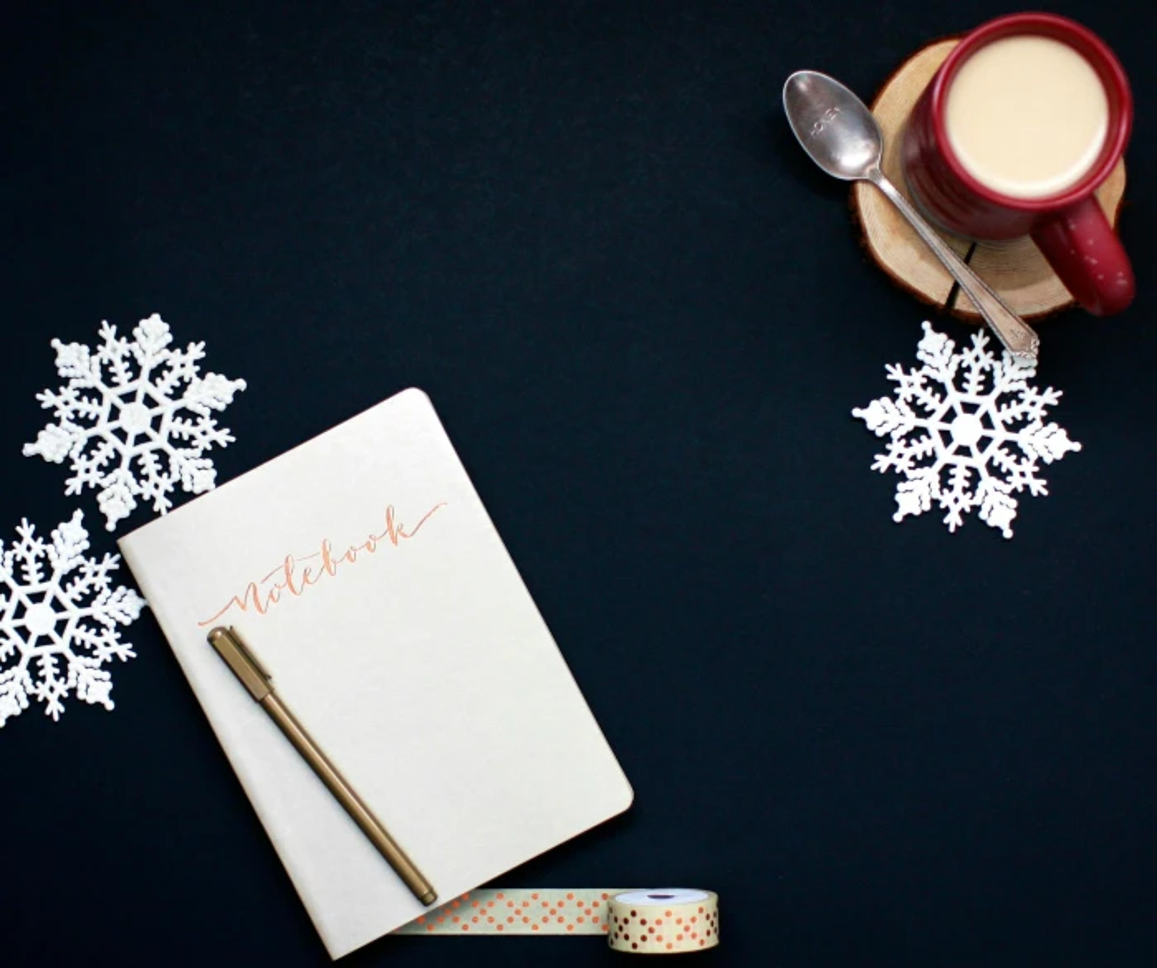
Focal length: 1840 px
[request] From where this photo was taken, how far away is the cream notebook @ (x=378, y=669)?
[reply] 813 mm
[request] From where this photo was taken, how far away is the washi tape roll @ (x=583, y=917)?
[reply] 807 mm
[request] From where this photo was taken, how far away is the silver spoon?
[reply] 796 mm
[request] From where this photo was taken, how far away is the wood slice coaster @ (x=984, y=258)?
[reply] 791 mm
